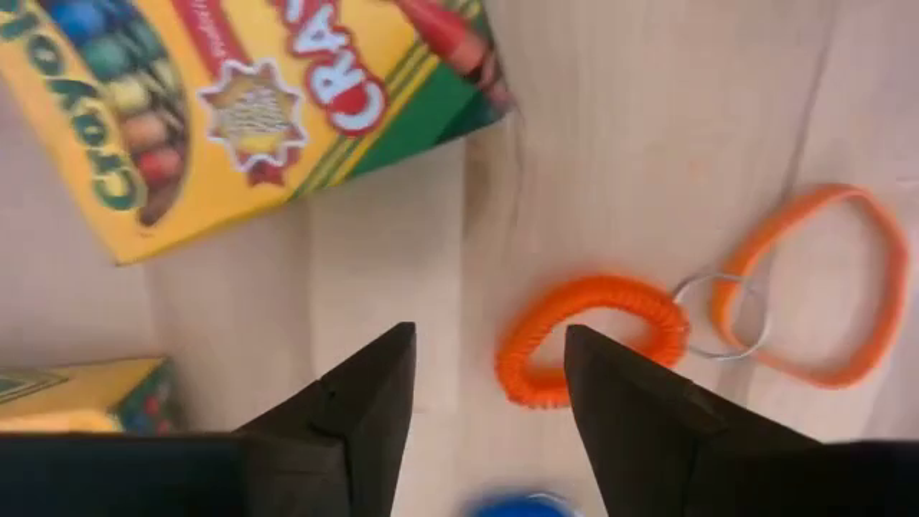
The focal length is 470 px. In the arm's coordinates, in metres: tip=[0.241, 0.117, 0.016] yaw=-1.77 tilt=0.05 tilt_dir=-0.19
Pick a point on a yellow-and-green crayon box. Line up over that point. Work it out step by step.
Yellow-and-green crayon box: pixel (106, 397)
Where the gripper would land: (491, 293)
Error right in the picture ≈ -0.105 m
Error up in the picture ≈ -0.022 m
Picture right, in the arm's axes = (cos(yaw), sin(yaw)) = (cos(-1.77), sin(-1.77)) = (-0.198, -0.980)
Picture up, in the arm's axes = (-sin(yaw), cos(yaw)) = (0.980, -0.198)
Move = error right × picture right + error up × picture up = -0.105 × (-0.198, -0.980) + (-0.022) × (0.980, -0.198) = (-0.001, 0.107) m
Goal = tip + move = (0.241, 0.117) + (-0.001, 0.107) = (0.240, 0.224) m
Length of the move = √((-0.001)² + 0.107²) = 0.107 m
Lined up to begin with (within 0.02 m)? 0.107 ≥ 0.02, so no
